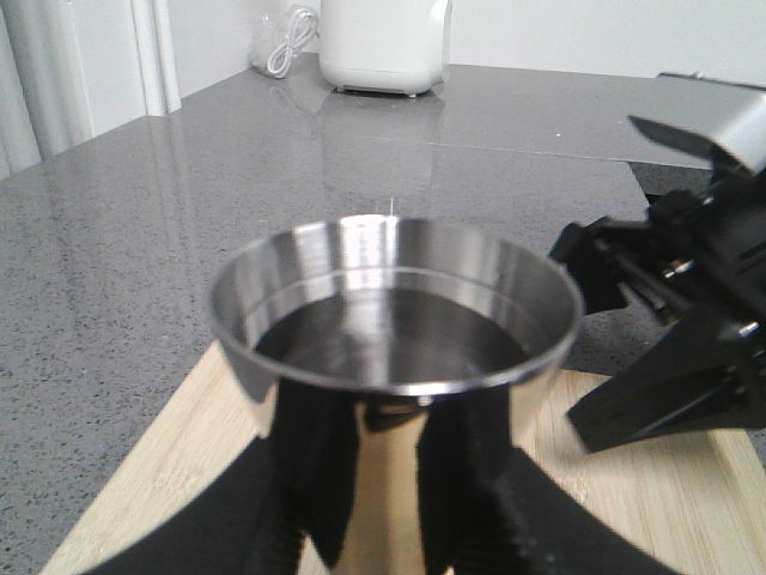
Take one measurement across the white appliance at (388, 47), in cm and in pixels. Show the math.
Real size ~ 20.3 cm
Endpoints: (320, 47), (448, 47)
Apparent size = 448 - 320 = 128 px
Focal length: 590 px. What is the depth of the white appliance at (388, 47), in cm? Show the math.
Depth = focal length * real size / apparent size = 590 * 20.3 / 128 = 93.6 cm
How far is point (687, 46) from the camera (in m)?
1.20
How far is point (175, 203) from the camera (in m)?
0.54
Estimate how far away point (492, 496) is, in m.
0.08
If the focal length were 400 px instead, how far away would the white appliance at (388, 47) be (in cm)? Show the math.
Depth = focal length * real size / apparent size = 400 * 20.3 / 128 = 63.4 cm
